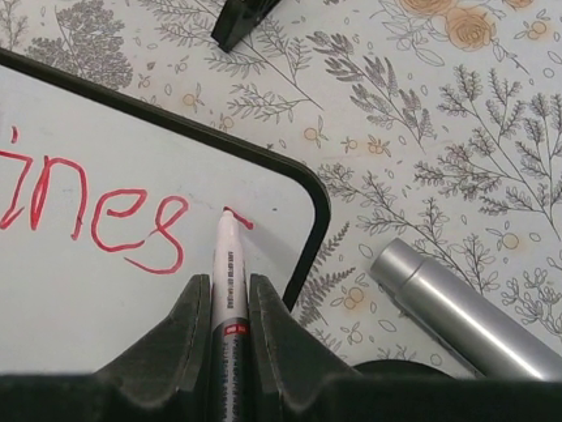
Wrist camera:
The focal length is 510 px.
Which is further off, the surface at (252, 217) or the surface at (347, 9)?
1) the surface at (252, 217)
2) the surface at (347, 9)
2)
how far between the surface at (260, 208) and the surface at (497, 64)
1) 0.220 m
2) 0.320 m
1)
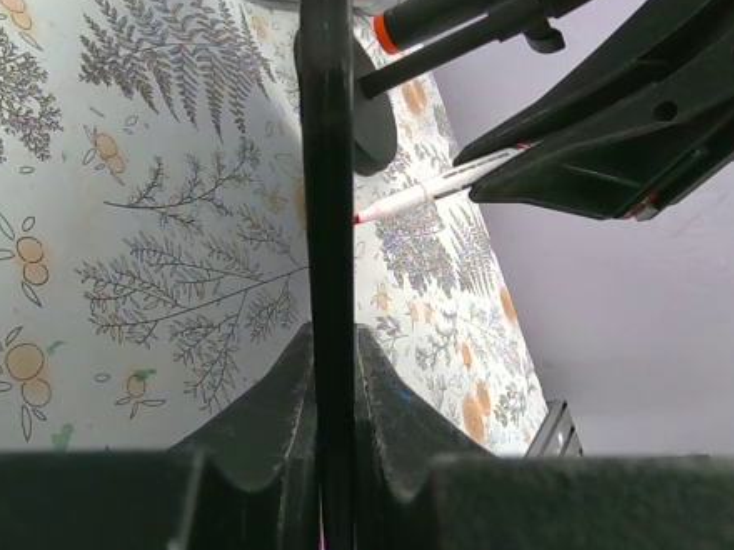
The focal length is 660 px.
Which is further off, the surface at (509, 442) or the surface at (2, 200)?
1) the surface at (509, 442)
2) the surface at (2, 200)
1)
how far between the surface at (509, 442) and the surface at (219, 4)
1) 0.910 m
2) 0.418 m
2)
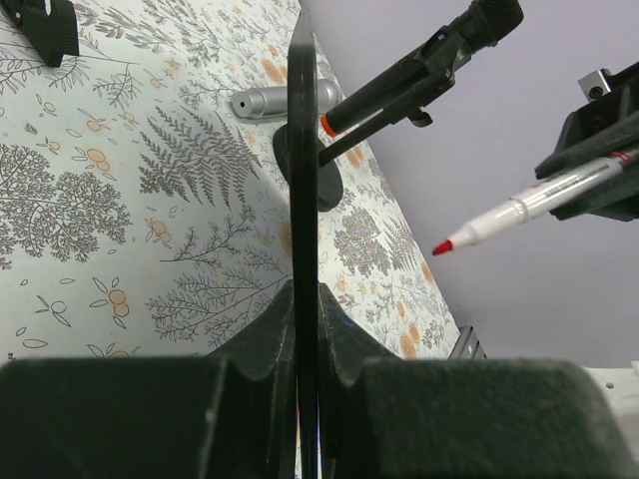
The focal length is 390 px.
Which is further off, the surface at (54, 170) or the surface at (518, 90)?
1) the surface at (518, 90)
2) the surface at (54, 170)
1)
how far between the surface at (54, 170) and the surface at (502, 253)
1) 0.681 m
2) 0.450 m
1)
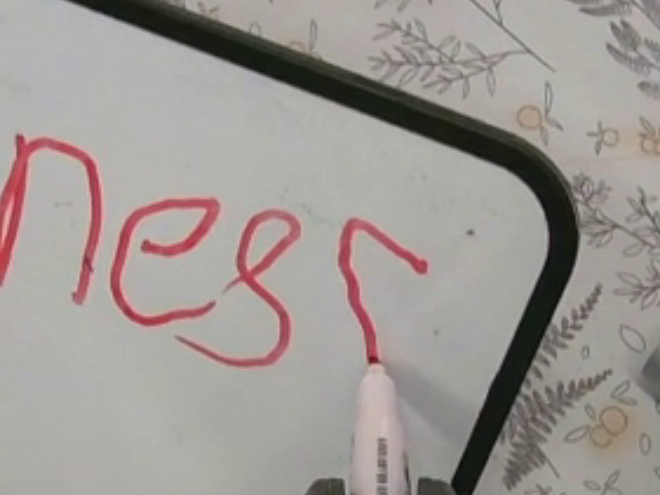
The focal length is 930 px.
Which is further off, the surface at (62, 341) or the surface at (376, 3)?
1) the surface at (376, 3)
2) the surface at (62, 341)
1)
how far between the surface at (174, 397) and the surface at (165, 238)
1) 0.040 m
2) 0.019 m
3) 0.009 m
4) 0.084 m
1)
